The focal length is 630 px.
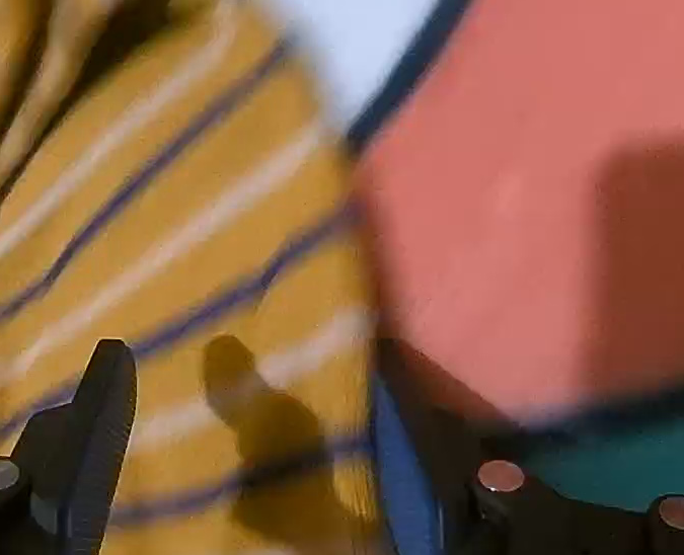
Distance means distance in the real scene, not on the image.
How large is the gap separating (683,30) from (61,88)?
0.550 ft

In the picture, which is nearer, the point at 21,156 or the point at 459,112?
the point at 459,112

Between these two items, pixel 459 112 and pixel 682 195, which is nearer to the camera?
pixel 682 195

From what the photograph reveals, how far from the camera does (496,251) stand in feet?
0.357

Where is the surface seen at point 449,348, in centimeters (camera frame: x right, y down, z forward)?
(2.0, 1.3, 11.4)

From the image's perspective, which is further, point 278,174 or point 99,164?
point 99,164

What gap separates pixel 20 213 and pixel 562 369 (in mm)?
174

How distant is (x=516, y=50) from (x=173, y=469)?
0.117 m

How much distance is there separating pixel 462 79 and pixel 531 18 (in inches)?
0.70

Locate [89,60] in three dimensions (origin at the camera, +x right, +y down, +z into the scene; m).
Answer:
(-0.074, -0.064, 0.165)

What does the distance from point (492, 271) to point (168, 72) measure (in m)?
0.099

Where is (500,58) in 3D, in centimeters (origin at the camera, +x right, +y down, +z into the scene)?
(3.0, -3.9, 10.7)

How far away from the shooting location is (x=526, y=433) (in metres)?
0.105

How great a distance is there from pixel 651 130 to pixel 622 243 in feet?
0.063

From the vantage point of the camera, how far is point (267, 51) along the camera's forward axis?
0.135 metres

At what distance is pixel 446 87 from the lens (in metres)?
0.113

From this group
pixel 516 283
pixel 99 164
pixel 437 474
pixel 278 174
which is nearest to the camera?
pixel 437 474

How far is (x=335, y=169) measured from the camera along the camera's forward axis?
0.124m

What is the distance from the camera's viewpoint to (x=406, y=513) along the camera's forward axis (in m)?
0.081

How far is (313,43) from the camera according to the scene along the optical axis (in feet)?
0.428

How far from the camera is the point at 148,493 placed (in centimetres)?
14.7

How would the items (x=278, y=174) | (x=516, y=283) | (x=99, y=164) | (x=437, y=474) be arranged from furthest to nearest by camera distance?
1. (x=99, y=164)
2. (x=278, y=174)
3. (x=516, y=283)
4. (x=437, y=474)

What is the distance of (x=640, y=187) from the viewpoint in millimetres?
94
